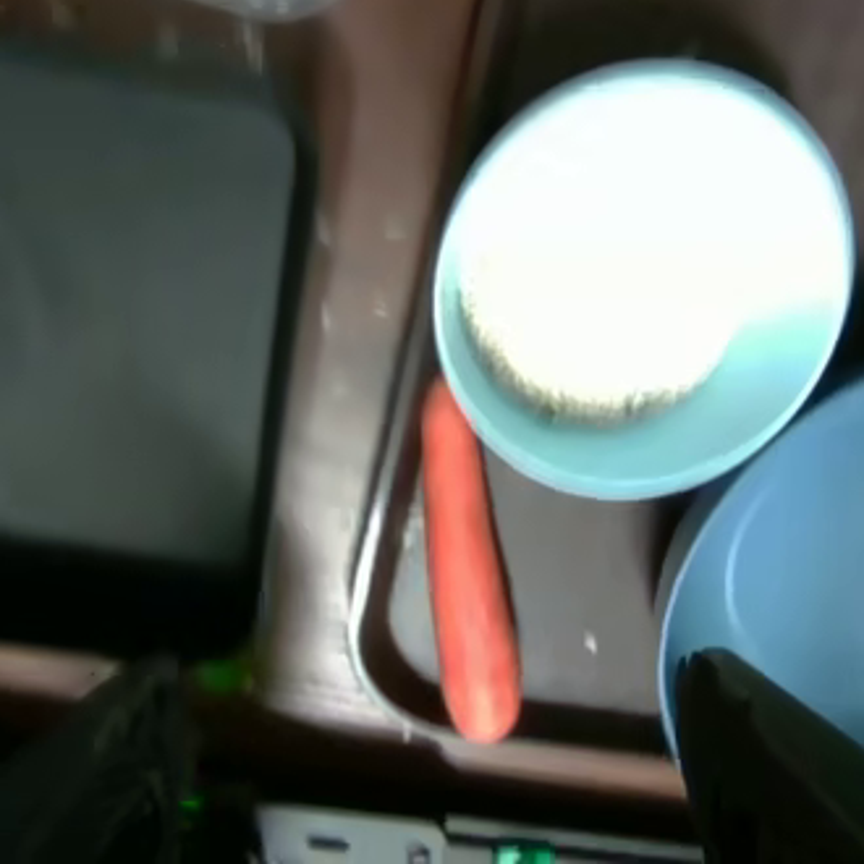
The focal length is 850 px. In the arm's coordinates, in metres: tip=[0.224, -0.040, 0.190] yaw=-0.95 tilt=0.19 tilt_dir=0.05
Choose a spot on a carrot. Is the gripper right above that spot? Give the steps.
Carrot: at (472, 564)
Where the gripper would land: (373, 318)
Offset right in the image: about 0.033 m
Offset up in the image: about -0.083 m
Image right, in the arm's axes = (cos(yaw), sin(yaw)) = (cos(-0.95), sin(-0.95)) = (0.582, -0.813)
Image up, in the arm's axes = (-sin(yaw), cos(yaw)) = (0.813, 0.582)
Move = offset right * image right + offset up * image up = 0.033 * (0.582, -0.813) + (-0.083) * (0.813, 0.582) = (-0.048, -0.075) m
New position = tip + move = (0.224, -0.040) + (-0.048, -0.075) = (0.176, -0.115) m
Length of the move = sqrt((-0.048)^2 + (-0.075)^2) = 0.089 m
Lined up (within 0.02 m)? 0.089 >= 0.02, so no
